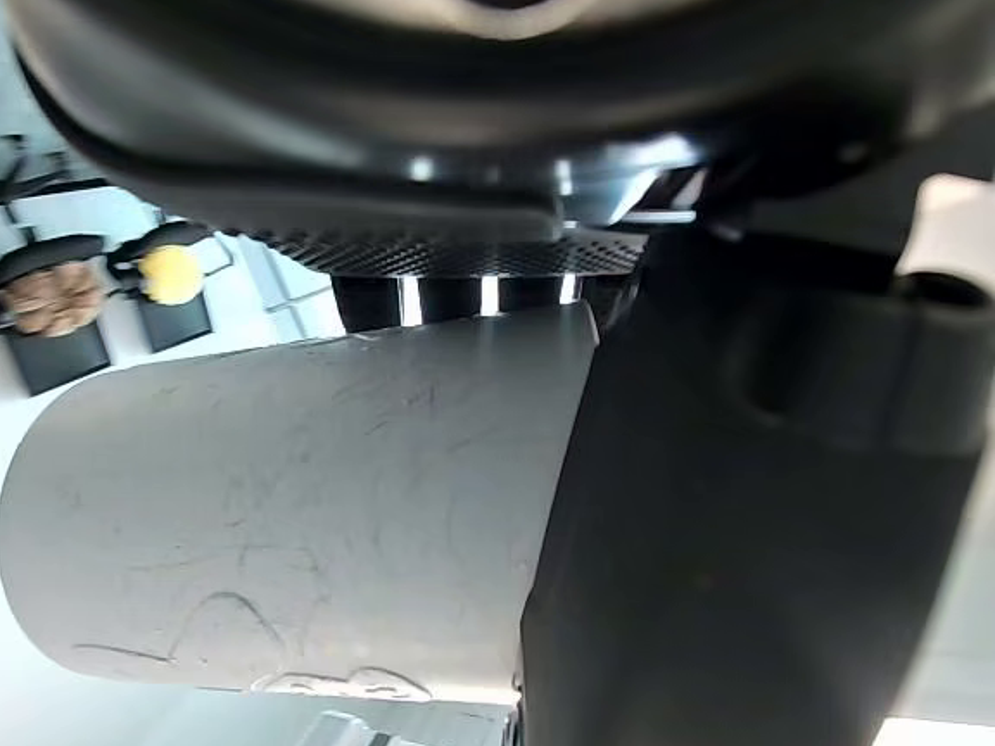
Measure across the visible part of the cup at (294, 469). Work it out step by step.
True span ≈ 5.4 cm
Endpoints: (289, 690), (298, 343)
Span in pixels = sqrt((298 - 289)^2 + (690 - 343)^2) = 347 px
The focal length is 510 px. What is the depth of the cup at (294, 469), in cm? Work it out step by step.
Distance from the camera = focal length * true span / span in pixels = 510 * 5.4 / 347 = 7.9 cm
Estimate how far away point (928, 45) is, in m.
0.04
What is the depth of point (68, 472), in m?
0.09
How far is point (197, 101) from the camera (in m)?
0.04
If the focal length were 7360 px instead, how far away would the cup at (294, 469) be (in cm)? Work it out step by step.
Distance from the camera = focal length * true span / span in pixels = 7360 * 5.4 / 347 = 114.5 cm
